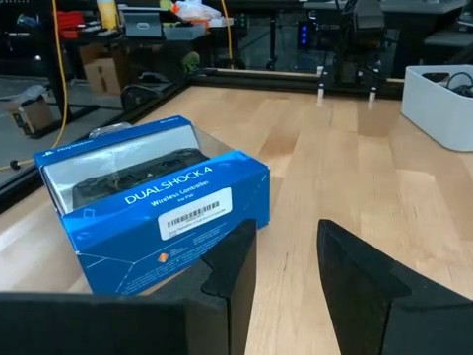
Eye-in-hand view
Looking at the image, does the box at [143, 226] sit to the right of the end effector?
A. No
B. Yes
A
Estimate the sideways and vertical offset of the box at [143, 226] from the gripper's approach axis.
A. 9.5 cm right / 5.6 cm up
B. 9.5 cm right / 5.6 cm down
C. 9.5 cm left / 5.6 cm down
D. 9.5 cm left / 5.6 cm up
C
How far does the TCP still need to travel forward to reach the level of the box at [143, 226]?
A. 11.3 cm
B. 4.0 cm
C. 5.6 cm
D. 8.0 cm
A
